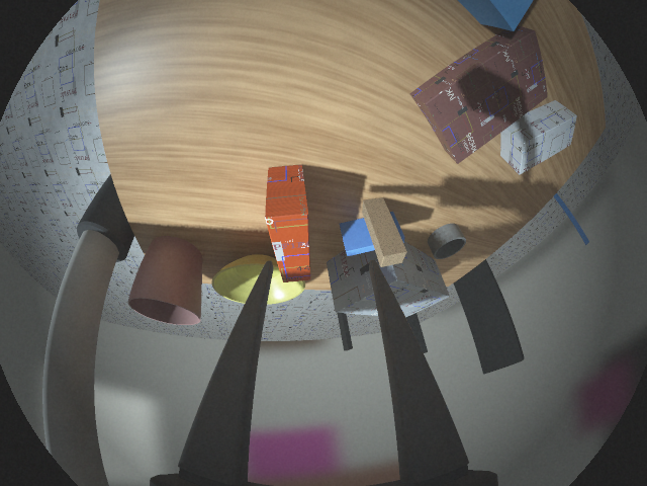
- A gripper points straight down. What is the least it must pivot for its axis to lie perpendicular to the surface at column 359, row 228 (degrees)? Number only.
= 90
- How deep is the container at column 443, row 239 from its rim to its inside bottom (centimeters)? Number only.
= 2.3
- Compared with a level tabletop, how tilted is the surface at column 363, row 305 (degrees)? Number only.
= 1
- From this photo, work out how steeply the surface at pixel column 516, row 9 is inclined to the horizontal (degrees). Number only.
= 0
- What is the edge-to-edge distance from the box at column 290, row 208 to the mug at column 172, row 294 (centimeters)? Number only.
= 10.7
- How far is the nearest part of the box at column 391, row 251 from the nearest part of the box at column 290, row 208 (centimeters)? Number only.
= 6.3
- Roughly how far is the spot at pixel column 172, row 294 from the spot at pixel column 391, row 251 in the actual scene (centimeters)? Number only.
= 22.4
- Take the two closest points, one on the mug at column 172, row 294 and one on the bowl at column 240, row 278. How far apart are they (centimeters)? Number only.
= 1.3
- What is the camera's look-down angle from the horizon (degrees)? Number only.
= 35
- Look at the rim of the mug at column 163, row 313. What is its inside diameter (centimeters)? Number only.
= 9.3
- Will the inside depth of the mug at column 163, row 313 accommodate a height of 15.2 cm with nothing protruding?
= no
